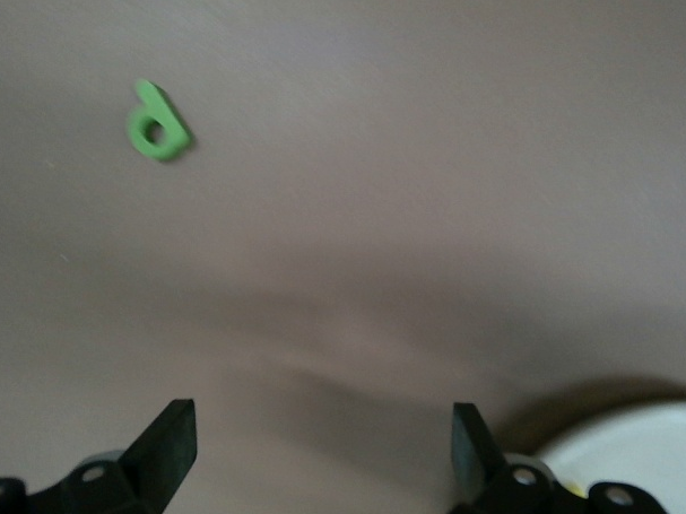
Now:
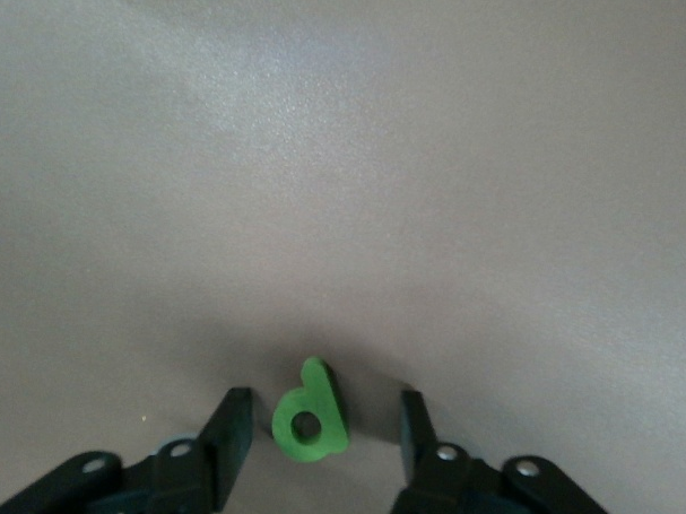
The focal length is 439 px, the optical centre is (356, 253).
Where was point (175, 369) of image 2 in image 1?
[62, 127]
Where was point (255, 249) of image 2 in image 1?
[88, 20]
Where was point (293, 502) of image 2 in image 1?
[171, 204]
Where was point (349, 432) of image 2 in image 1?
[195, 142]
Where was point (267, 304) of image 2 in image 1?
[110, 61]
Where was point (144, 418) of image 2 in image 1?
[52, 169]
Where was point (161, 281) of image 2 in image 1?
[30, 63]
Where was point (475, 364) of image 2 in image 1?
[271, 68]
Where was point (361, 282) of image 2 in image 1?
[171, 26]
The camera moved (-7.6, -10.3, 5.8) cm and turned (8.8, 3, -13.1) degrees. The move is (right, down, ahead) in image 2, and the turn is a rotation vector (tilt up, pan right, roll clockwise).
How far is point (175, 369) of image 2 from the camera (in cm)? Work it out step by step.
Same point in image 1: (62, 127)
Lens distortion: small
With the camera's turn undone = (62, 127) rotated by (-8.8, -3, 13.1) degrees = (70, 129)
Disparity in y = 129 - 369 = -240 px
Pixels from centre = 129 - 253 = -124 px
Depth = (focal length * move down - pixels from centre * move ahead) / disparity = (439 * (-10.3) - (-124) * 5.8) / (-240) = (-4521.7 - (-719.2)) / (-240) = -3802.5 / (-240) = 15.8 cm
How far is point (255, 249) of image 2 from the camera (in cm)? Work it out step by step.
Same point in image 1: (88, 20)
Lens distortion: small
With the camera's turn undone = (88, 20) rotated by (-8.8, -3, 13.1) degrees = (128, 42)
Disparity in y = 42 - 249 = -207 px
Pixels from centre = 42 - 253 = -211 px
Depth = (focal length * move down - pixels from centre * move ahead) / disparity = (439 * (-10.3) - (-211) * 5.8) / (-207) = (-4521.7 - (-1223.8)) / (-207) = -3297.9 / (-207) = 15.9 cm
